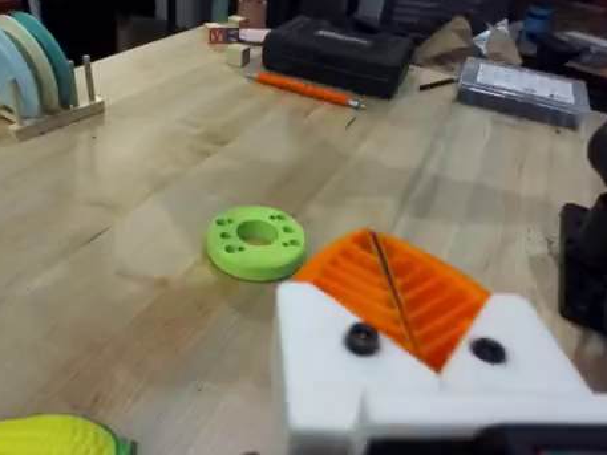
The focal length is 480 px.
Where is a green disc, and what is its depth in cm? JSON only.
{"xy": [255, 235], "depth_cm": 44.9}
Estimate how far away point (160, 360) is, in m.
0.34
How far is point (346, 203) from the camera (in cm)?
52.0
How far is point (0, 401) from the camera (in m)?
0.30
